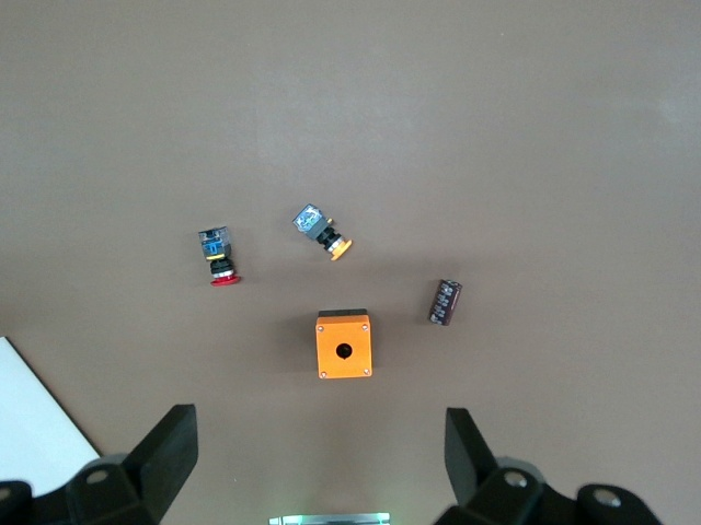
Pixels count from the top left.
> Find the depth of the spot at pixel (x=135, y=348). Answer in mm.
621 millimetres, roughly.
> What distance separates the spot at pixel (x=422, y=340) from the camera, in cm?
The depth is 63.1 centimetres.
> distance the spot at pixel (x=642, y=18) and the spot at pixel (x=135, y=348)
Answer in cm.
Estimated: 83.4 centimetres.
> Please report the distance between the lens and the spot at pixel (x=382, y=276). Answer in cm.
Its depth is about 61.0 centimetres.
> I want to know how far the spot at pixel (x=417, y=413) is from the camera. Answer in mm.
Approximately 655 millimetres.
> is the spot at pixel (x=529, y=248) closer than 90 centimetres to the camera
Yes
